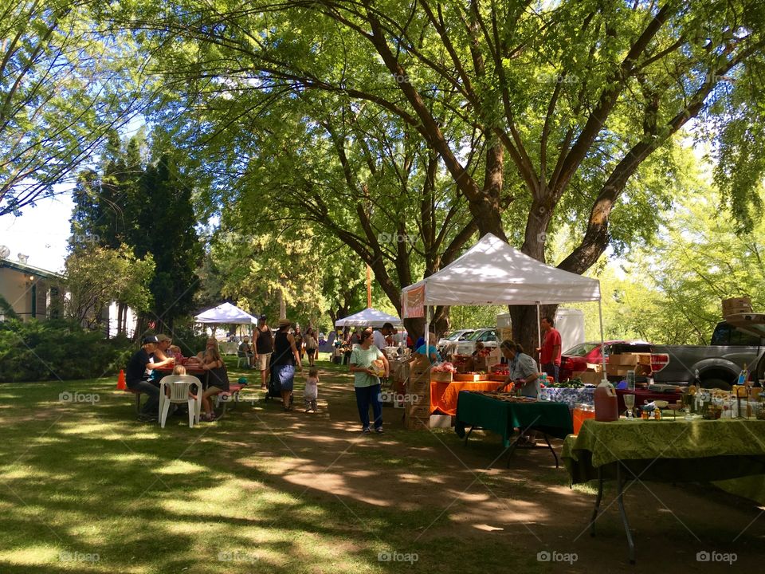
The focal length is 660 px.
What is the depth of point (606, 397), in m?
5.613
